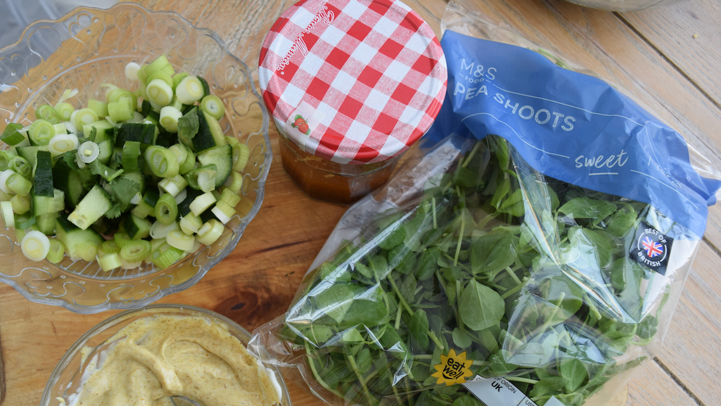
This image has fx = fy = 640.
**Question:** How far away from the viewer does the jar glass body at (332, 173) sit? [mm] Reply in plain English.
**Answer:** The jar glass body at (332, 173) has a depth from the camera of 318 millimeters.

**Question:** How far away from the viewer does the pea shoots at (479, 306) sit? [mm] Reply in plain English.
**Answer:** The pea shoots at (479, 306) has a depth from the camera of 286 millimeters.

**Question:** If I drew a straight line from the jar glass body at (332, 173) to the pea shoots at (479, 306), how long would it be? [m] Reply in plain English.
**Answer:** Taking depth into account, the jar glass body at (332, 173) and the pea shoots at (479, 306) are 0.097 meters apart.

